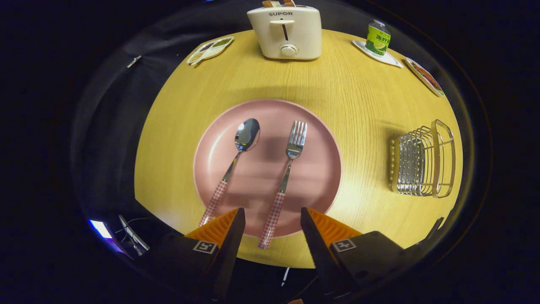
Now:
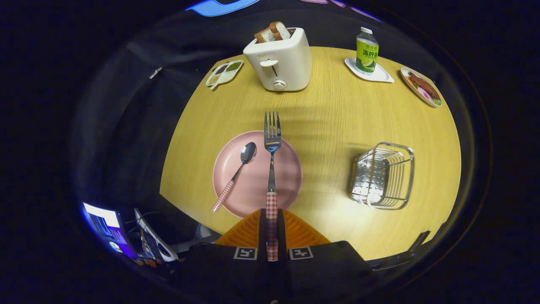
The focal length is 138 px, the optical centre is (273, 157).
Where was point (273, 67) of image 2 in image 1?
[285, 28]
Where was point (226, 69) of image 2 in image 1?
[212, 45]
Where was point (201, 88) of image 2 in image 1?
[181, 67]
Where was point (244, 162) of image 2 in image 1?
[241, 149]
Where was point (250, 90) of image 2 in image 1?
[244, 61]
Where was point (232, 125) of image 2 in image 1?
[220, 99]
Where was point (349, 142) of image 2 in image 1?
[382, 120]
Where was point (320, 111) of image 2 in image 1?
[341, 82]
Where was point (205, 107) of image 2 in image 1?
[185, 84]
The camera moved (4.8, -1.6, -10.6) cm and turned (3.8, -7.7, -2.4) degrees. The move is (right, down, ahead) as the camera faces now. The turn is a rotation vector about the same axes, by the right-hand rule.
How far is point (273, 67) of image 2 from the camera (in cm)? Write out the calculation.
Match in image 1: (285, 28)
Lens distortion: too large to triangulate
Depth ≈ 23.7 cm
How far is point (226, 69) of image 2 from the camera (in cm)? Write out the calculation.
Match in image 1: (212, 45)
Lens distortion: too large to triangulate
Depth ≈ 44.9 cm
